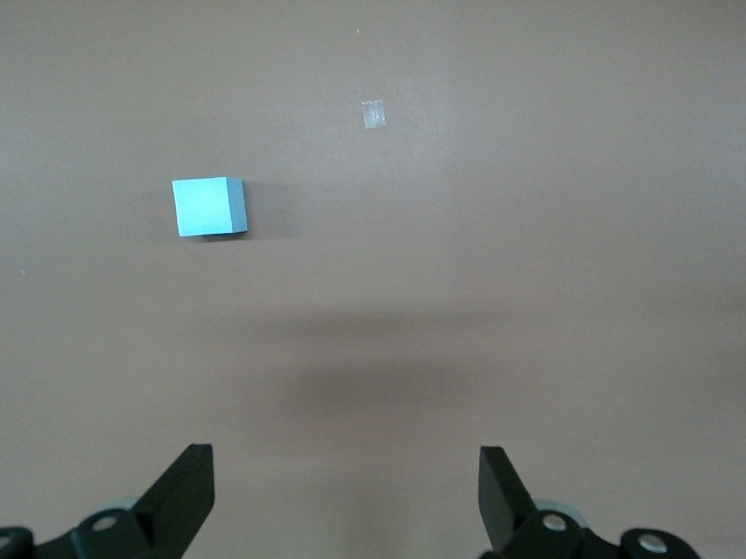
Compute the displacement from the fingertips to the small pale scrap in the end-effector frame. In centimetres, please.
Head 0.6 cm right, 22.5 cm up and 37.9 cm forward.
For the next grasp on the sky-blue block, shift left or shift right?
Pretty sure it's left.
Would a 80 cm advance of the TCP along its approach vector fall short of the sky-blue block?
no
In its own camera frame, must the tool tip rise or drop to point straight at the sky-blue block?
It has to go up to point at the sky-blue block.
